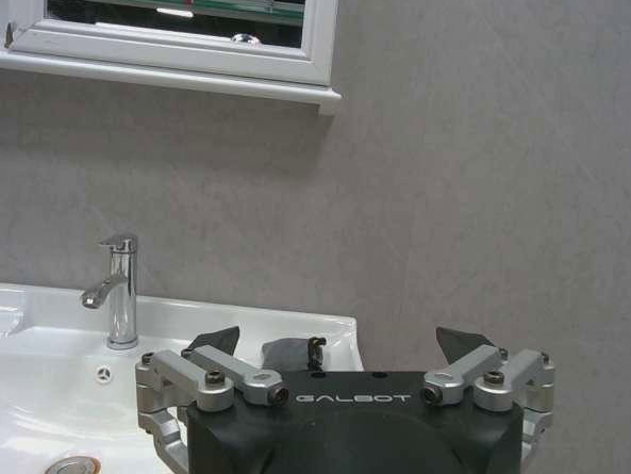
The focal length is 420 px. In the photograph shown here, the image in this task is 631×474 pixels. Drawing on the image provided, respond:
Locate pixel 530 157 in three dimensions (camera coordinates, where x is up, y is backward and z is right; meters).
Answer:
(0.147, -0.756, 0.395)

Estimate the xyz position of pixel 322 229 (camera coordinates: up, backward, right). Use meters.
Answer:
(0.014, -0.763, 0.014)

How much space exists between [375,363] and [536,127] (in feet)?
1.748

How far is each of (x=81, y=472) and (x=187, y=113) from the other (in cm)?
57.8

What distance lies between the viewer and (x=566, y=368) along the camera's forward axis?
0.804m

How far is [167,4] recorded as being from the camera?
2.088 ft

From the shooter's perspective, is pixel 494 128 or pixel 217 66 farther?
pixel 494 128

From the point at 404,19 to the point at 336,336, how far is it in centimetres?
57.0

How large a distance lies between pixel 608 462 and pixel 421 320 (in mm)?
495

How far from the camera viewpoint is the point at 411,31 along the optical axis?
2.384 ft

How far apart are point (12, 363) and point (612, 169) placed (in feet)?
3.542

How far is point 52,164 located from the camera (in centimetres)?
73.7

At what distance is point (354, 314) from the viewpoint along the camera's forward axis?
0.784 metres

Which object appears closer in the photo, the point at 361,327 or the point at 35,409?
the point at 35,409

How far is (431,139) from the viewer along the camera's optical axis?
2.456ft

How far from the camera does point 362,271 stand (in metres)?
0.775

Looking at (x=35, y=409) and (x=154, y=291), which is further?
(x=154, y=291)

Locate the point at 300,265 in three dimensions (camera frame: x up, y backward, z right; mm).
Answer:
(-53, -770, -27)

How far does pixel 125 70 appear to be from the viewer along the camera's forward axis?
61.6 cm

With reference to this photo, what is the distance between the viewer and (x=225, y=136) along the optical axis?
73.9 cm

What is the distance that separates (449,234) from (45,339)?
0.732 meters
